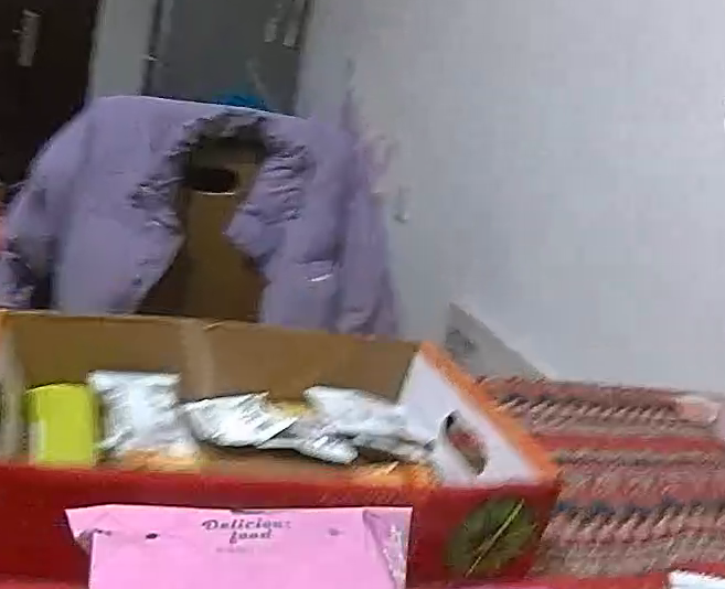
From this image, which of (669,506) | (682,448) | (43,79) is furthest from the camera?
(43,79)

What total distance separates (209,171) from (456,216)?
0.664 meters

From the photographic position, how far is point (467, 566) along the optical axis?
449 mm

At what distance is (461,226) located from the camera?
1767mm

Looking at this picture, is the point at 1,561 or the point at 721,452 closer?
the point at 1,561

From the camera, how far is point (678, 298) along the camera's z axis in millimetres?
1124

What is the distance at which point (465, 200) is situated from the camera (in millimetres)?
1770

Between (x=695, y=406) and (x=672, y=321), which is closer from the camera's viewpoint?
(x=695, y=406)

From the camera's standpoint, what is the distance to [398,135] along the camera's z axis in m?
2.131

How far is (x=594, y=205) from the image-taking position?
1340mm

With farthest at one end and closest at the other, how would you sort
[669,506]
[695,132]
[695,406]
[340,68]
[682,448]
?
[340,68] > [695,132] > [695,406] > [682,448] > [669,506]

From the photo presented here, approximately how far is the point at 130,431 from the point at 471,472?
9.00 inches

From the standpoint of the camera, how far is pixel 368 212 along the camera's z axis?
1371 mm

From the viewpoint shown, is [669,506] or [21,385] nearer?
[21,385]

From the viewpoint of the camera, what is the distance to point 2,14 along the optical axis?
4.179 m

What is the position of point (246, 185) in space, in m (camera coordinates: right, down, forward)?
(-0.183, -0.177, 1.314)

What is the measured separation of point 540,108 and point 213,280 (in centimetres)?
69.2

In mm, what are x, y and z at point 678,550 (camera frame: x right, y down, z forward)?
(232, 175, 543)

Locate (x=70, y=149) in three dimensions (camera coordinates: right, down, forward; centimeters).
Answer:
(-46.3, -24.4, 126.3)

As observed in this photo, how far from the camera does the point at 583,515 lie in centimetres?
57.3

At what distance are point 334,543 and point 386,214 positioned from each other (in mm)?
2028

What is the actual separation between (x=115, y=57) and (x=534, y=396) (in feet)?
13.943

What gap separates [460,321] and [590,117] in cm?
53.1
